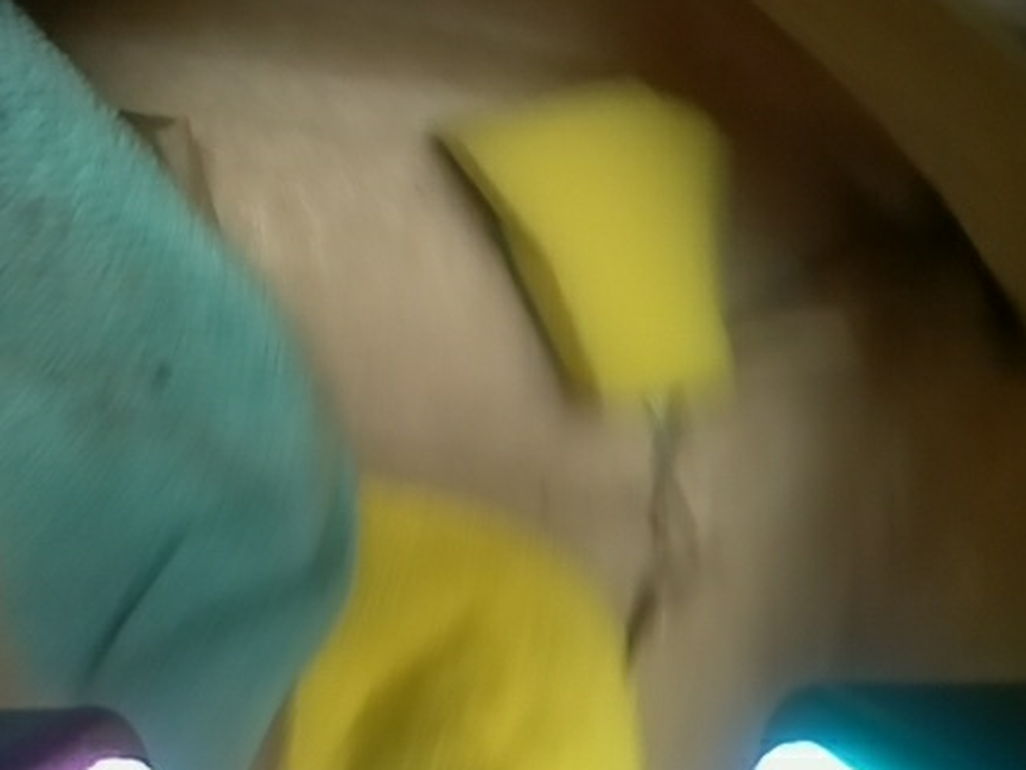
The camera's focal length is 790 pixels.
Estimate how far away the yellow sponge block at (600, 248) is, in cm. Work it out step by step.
Actual size ~ 3.7 cm
Edge pixels: (526, 287), (721, 186)
Apparent size = sqrt((721 - 526)**2 + (287 - 186)**2) = 220 px
Depth = focal length * actual size / apparent size = 790 * 3.7 / 220 = 13.3 cm
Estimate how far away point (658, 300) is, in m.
0.134
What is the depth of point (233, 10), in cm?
12.3
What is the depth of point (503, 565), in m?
0.162
